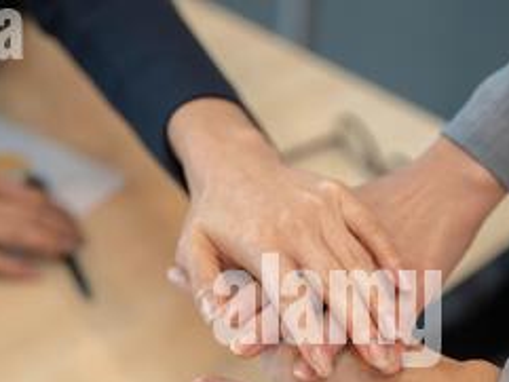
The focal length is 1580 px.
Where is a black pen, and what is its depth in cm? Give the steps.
Position in the image: (68, 256)
Edge pixels: (30, 174), (89, 298)
Span in pixels = sqrt((89 - 30)^2 + (298 - 174)^2) = 137 px
Actual span ≈ 11.0 cm
Depth = focal length * actual span / span in pixels = 1580 * 11.0 / 137 = 126.9 cm
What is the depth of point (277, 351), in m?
1.08
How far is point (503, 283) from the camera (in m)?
1.27
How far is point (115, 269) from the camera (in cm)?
126.6
